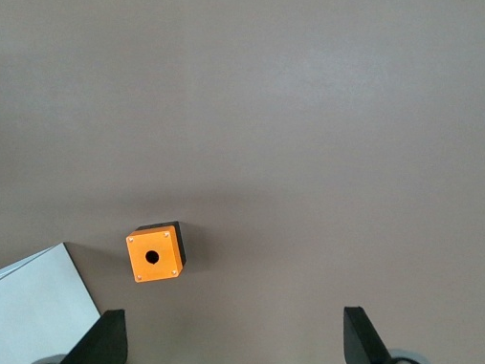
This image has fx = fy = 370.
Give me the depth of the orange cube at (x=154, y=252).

60.4 cm.

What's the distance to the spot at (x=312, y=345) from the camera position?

66.8 cm.

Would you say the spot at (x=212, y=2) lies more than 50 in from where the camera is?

No.

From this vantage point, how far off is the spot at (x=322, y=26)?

58.0 cm.

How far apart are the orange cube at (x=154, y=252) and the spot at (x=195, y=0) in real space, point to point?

40.9 cm.

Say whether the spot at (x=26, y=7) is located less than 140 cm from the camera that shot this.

Yes.

